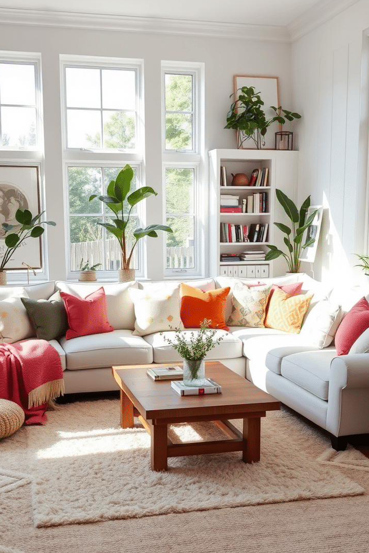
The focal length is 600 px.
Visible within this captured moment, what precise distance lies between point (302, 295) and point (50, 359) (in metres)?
2.16

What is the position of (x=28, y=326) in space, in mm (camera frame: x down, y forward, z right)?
(410, 4872, -1268)

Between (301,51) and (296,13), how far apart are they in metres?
0.48

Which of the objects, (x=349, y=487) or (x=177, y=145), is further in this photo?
(x=177, y=145)

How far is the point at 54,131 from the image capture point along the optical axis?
6.78m

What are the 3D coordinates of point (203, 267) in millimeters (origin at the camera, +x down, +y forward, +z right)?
(-106, 7373, 231)

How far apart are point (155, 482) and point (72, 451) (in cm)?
70

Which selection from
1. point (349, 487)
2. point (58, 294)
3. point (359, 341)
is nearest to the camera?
point (349, 487)

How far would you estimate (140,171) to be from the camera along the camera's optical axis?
23.3 ft

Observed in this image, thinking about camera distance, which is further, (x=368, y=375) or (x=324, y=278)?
(x=324, y=278)

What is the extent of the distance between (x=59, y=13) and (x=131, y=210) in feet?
7.41

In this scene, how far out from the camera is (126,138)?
7.11 metres

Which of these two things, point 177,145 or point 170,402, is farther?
point 177,145

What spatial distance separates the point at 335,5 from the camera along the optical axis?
6.05 meters

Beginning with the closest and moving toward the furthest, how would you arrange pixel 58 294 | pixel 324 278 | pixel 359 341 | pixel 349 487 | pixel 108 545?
1. pixel 108 545
2. pixel 349 487
3. pixel 359 341
4. pixel 58 294
5. pixel 324 278

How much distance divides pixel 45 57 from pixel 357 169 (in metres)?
3.59

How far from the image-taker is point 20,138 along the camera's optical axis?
6875 mm

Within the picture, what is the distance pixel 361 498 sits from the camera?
2.99 meters

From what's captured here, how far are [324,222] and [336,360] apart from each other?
3.21m

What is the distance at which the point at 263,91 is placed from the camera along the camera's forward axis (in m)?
7.23

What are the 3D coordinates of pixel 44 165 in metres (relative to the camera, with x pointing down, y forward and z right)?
(-1.26, 6.82, -1.58)

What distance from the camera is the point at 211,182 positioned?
7.08 meters

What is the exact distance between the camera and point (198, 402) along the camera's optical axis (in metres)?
3.33
